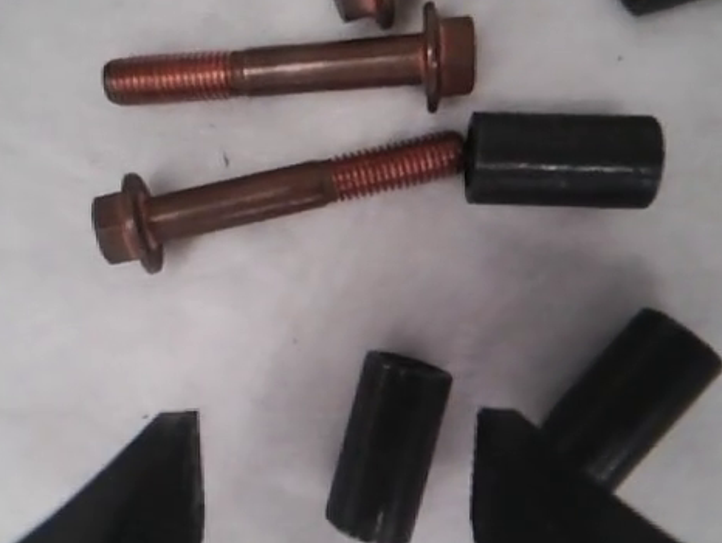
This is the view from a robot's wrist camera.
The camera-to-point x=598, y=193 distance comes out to 14.4 cm.
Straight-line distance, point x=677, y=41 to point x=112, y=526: 13.8 cm.
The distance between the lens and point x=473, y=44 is 14.3 cm.
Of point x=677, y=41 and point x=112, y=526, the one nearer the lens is point x=112, y=526.
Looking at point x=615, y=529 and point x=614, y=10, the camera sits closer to point x=615, y=529.
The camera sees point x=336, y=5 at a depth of 15.1 cm.
